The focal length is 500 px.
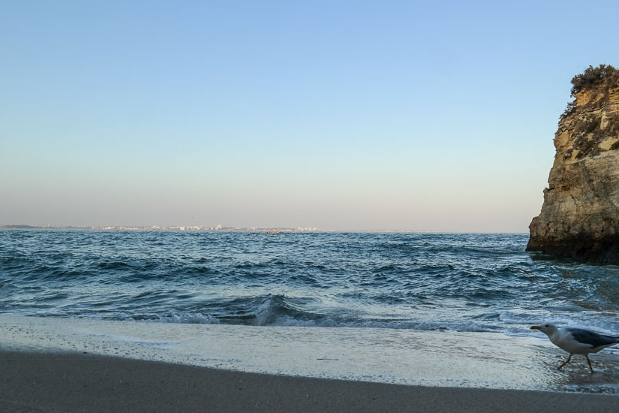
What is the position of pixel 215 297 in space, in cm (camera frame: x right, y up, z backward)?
(-216, -208, -1141)

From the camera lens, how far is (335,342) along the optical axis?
6.64m

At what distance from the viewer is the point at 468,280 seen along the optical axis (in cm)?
1570

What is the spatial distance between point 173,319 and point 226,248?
27.2m

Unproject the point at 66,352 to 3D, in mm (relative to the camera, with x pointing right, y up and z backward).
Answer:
(-2515, -1508, -5101)

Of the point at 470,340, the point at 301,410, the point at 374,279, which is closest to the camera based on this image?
the point at 301,410

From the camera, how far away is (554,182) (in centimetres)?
2656

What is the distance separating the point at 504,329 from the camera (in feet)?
26.4

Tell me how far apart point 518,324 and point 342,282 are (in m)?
7.35

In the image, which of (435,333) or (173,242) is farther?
(173,242)

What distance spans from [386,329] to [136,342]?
12.7 feet

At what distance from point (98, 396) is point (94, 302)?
7.69 m

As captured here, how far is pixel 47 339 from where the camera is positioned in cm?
587

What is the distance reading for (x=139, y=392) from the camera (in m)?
3.76

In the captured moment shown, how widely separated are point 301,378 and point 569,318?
6.69 m

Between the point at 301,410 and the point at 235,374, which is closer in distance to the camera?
the point at 301,410

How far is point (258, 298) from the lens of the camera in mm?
11043

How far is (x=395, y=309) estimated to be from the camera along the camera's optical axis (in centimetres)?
1039

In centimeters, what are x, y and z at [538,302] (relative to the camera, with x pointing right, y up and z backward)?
(512, -216, -1156)

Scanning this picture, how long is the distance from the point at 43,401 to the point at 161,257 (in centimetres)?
2192

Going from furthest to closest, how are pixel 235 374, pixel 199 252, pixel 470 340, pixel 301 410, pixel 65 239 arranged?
pixel 65 239 > pixel 199 252 > pixel 470 340 > pixel 235 374 > pixel 301 410

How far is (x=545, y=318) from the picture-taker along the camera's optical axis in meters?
9.28

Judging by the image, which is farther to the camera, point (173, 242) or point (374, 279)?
point (173, 242)
